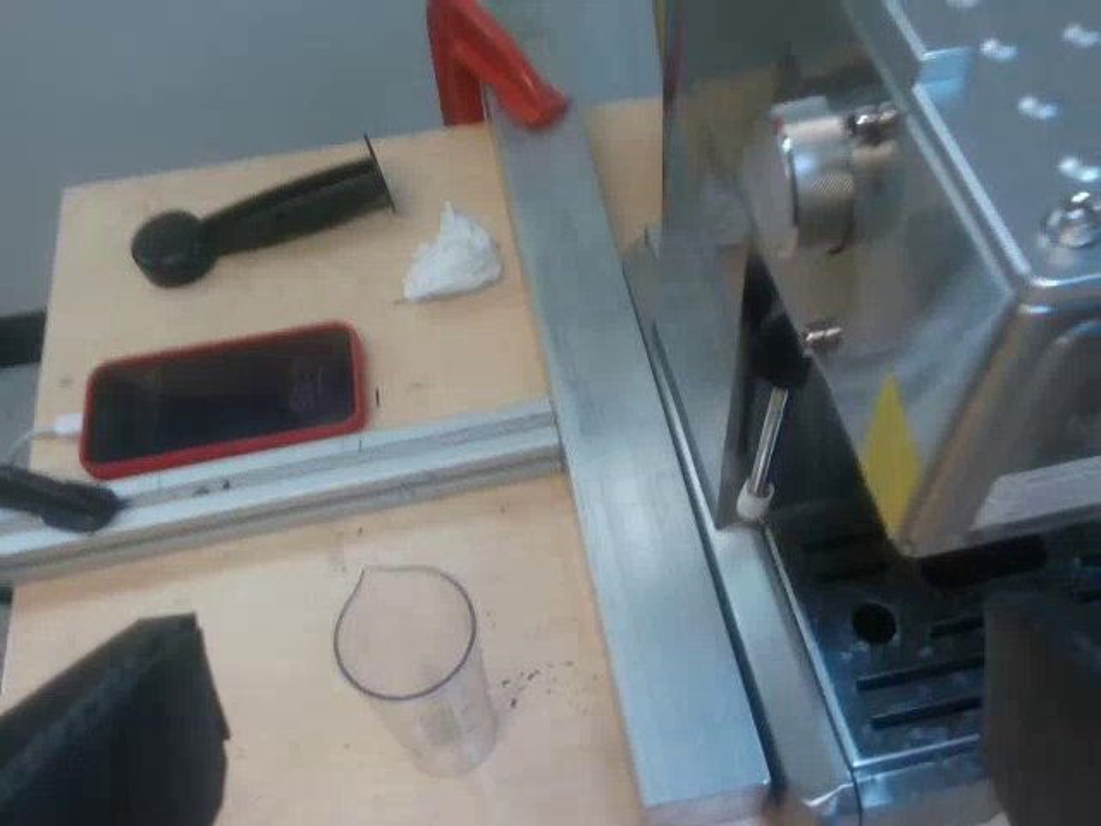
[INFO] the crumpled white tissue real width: 4 cm.
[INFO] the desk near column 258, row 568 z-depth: 53 cm.
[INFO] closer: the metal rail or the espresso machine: The espresso machine.
